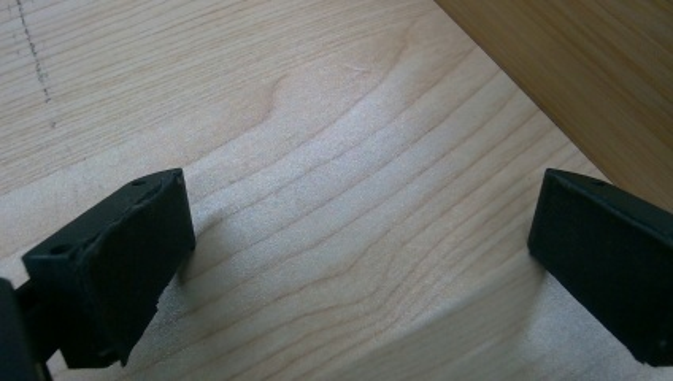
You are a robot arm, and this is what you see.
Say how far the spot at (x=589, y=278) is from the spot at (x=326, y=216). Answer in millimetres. ~64 mm
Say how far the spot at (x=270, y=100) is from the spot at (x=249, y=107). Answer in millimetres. ~7 mm
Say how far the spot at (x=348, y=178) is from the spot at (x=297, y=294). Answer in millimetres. ~37 mm
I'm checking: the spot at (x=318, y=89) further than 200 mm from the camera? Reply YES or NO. NO
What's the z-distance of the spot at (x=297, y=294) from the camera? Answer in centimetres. ~9.3 cm
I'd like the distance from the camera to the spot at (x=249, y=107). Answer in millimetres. ~115 mm
